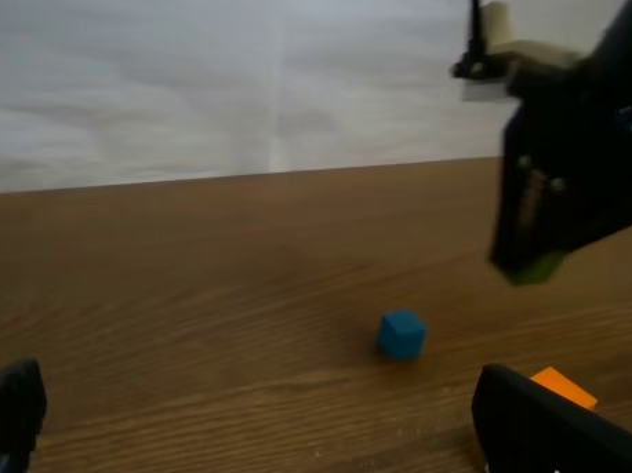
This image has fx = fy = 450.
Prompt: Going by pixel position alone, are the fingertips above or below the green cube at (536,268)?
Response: Below.

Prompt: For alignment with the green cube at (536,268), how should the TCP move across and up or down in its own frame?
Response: Right by 0.154 m / down by 0.063 m.

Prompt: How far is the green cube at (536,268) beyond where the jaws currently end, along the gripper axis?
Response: About 0.160 m.

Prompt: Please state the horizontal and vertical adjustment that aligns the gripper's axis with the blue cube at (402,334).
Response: Right by 0.103 m / down by 0.159 m.

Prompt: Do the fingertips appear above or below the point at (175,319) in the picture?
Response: Below.

